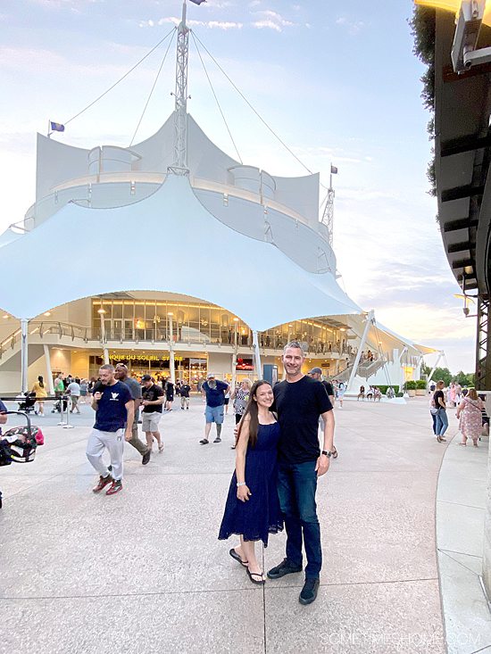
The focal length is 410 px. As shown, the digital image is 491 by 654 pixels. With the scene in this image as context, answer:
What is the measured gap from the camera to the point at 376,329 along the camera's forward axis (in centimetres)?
2702

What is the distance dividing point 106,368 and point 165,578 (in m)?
2.61

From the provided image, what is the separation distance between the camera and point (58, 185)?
43.9m

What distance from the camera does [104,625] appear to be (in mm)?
2354

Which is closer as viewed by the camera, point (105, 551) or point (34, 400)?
point (105, 551)

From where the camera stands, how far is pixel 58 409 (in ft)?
53.3

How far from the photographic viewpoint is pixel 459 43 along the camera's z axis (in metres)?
2.07

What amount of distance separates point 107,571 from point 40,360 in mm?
29104

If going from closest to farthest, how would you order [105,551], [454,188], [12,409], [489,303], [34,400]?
[105,551] < [34,400] < [454,188] < [489,303] < [12,409]

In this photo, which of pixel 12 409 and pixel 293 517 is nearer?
pixel 293 517

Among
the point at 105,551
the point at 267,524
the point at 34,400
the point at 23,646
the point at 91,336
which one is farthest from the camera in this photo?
the point at 91,336

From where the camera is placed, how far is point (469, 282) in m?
12.1

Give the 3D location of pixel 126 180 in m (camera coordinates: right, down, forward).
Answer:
(-11.00, -13.52, 38.00)

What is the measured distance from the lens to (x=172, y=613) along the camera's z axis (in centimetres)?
248

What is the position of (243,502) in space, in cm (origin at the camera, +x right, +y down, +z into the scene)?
(-2, 119, 279)

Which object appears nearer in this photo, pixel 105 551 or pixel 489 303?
pixel 105 551

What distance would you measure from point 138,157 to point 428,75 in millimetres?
43881

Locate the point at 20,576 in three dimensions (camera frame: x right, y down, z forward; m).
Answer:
(-1.59, 1.77, 2.92)

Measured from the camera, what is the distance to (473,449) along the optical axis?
850 centimetres

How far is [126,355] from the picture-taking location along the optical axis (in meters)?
32.2

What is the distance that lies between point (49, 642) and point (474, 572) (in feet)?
9.16

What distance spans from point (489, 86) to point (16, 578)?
5.33 m

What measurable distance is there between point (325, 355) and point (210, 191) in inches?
727
